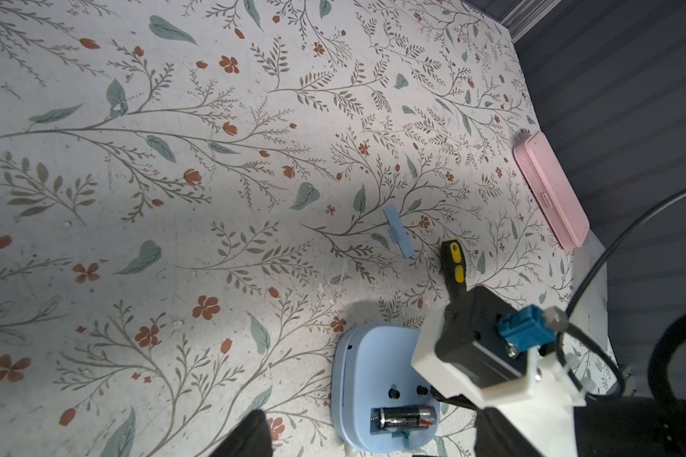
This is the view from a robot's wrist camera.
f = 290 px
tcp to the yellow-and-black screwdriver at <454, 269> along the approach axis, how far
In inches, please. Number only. 9.0
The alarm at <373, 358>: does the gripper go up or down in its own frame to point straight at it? down
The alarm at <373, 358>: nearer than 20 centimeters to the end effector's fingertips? yes
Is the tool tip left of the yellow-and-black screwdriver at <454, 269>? yes
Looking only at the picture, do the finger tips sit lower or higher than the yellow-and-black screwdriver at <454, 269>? lower
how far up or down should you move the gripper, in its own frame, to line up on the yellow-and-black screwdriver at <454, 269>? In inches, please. down: 2.8
